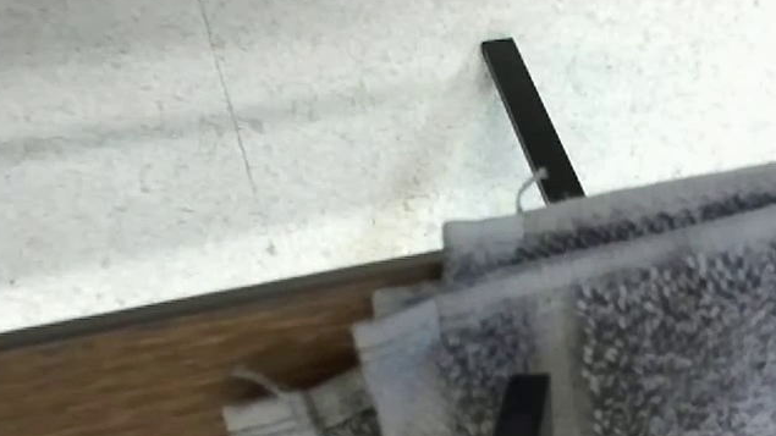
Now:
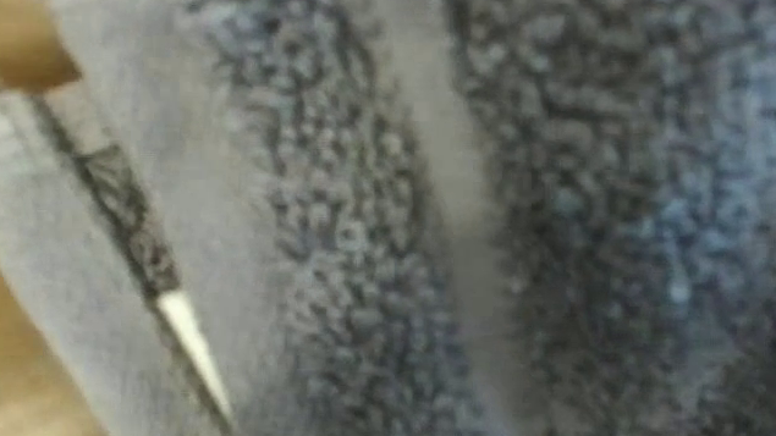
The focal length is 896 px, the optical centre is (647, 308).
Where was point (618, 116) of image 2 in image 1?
moved
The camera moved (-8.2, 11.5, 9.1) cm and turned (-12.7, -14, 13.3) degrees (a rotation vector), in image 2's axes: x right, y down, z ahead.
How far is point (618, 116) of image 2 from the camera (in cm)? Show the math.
Match in image 1: it moved, so can't triangulate
Estimated depth ~ 10.9 cm
